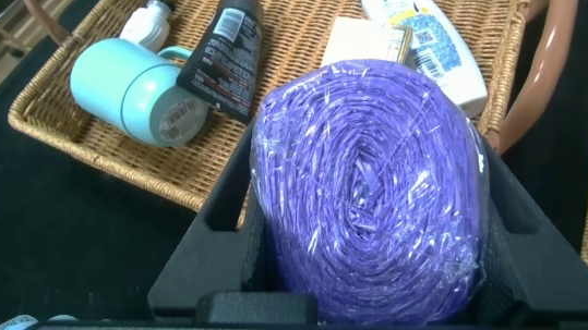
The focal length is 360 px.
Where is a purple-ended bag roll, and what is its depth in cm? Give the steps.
Position in the image: (368, 156)
Edges: (256, 192), (480, 192)
Apparent size = 480 - 256 = 224 px
True size ≈ 5.2 cm
Depth = focal length × true size / apparent size = 360 × 5.2 / 224 = 8.4 cm
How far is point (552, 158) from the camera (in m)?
0.266
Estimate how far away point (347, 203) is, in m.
0.081
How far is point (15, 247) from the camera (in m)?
0.326
